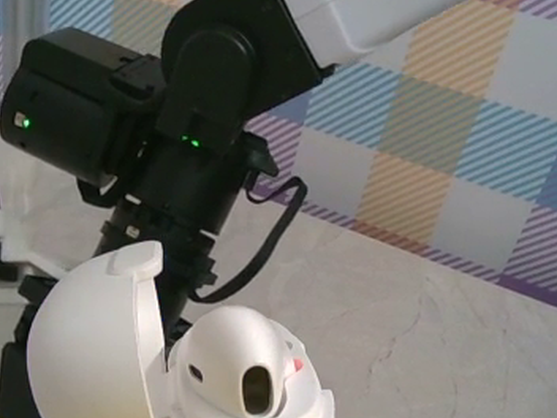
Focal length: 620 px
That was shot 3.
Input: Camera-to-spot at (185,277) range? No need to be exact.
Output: about 32 cm
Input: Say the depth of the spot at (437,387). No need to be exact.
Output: about 48 cm
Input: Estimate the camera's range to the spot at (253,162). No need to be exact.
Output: about 32 cm
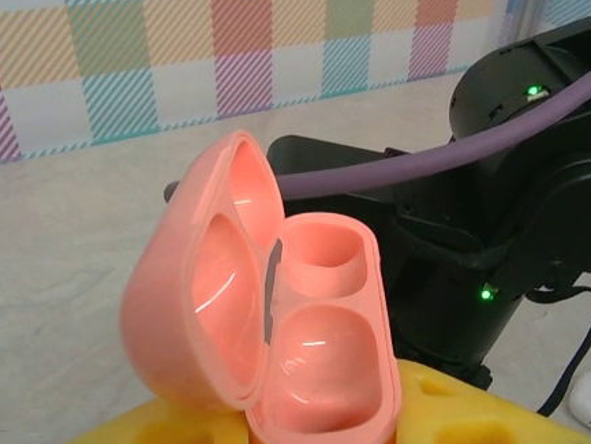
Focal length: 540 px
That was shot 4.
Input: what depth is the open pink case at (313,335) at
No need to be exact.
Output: about 9 cm
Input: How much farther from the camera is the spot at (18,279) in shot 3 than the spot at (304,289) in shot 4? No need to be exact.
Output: 24 cm
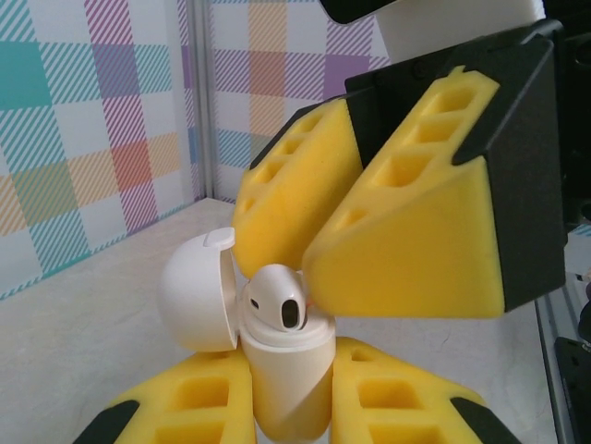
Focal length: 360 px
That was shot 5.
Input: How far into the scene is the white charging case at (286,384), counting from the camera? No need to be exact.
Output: about 7 cm
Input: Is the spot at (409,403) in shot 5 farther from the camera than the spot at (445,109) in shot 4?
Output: no
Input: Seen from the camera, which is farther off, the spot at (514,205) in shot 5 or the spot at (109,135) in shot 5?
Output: the spot at (109,135) in shot 5
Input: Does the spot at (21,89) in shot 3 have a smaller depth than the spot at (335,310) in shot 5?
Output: no
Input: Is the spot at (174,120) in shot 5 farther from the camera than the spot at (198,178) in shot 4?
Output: yes
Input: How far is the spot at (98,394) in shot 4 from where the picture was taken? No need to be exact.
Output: about 41 cm
